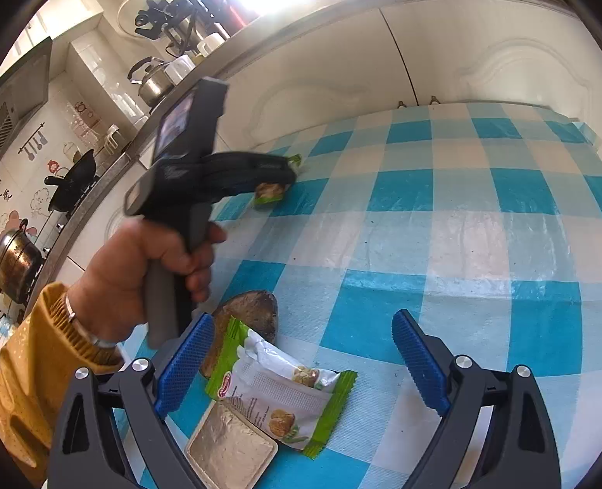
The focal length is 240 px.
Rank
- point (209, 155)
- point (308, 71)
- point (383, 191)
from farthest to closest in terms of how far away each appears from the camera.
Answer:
1. point (308, 71)
2. point (383, 191)
3. point (209, 155)

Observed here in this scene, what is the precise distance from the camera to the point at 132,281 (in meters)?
0.135

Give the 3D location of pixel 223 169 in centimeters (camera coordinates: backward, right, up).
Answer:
(-15.1, -5.3, 5.1)

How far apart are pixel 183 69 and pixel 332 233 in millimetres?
607

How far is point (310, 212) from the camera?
22.8 cm

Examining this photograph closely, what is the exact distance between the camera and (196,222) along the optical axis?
0.162 metres

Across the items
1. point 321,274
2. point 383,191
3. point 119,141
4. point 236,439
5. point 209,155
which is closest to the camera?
point 236,439

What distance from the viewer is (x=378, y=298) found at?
0.459 feet

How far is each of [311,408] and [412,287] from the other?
0.090 meters

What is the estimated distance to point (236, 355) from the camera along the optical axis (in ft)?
0.405

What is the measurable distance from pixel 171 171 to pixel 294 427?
0.161 m

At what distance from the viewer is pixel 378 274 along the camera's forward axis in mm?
151

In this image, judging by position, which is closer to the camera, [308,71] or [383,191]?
[383,191]

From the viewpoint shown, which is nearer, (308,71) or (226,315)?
(226,315)

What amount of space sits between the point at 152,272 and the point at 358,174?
20.8 cm

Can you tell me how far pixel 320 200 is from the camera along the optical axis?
9.18 inches

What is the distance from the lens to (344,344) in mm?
132

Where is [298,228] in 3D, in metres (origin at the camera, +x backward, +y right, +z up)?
(-0.221, -0.002, 0.015)

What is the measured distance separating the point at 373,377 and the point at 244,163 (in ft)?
0.528

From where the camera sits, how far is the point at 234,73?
33.2 cm

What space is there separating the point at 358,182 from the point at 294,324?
146mm

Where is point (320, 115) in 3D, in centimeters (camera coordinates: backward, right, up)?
(-36.4, 3.3, 22.0)

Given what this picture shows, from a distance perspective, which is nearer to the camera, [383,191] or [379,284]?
[379,284]
